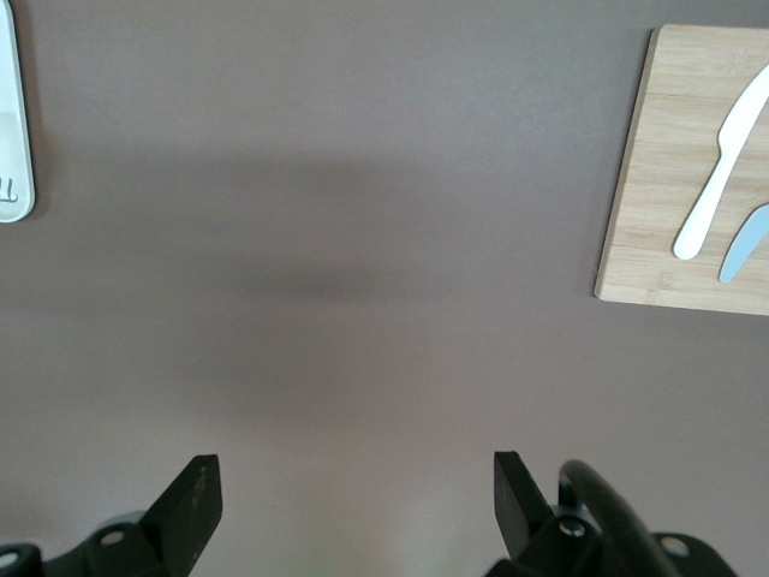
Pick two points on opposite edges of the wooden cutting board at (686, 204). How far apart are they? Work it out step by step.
Real span ≈ 24.2 cm
Endpoints: (682, 307), (695, 27)
Span in the image = √((695 - 682)² + (307 - 27)²) = 280 px
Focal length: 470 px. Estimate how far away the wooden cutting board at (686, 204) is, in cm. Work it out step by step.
Depth = focal length × real span / span in the image = 470 × 24.2 / 280 = 40.6 cm
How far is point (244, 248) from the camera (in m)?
0.47
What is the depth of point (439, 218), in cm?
44.7
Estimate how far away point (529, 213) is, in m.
0.44
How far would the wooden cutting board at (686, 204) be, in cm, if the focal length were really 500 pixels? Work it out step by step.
Depth = focal length × real span / span in the image = 500 × 24.2 / 280 = 43.2 cm
